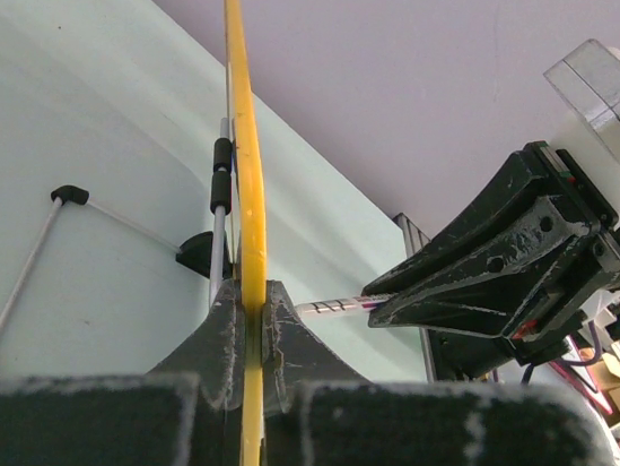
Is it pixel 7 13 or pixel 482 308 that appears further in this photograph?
pixel 7 13

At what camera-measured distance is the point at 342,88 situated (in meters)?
0.744

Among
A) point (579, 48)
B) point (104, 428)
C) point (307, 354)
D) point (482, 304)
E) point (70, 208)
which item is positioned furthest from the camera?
point (70, 208)

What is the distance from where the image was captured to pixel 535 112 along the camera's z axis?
2.466 feet

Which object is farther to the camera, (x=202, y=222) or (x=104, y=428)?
(x=202, y=222)

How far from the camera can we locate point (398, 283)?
28.9 centimetres

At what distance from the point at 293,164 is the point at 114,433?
64.3cm

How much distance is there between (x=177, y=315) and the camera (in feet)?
1.082

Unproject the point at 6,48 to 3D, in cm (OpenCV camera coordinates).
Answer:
(-24.4, -14.9, 36.6)

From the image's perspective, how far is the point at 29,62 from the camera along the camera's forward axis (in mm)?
376

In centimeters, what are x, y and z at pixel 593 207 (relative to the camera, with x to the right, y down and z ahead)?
(13.5, -1.2, 24.5)

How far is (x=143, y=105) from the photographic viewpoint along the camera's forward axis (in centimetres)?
46.7

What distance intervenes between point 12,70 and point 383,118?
539mm

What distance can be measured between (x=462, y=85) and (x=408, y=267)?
534mm

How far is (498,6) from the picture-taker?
0.676m

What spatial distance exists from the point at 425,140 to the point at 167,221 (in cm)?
51.6

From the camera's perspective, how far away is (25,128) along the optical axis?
32.9 cm
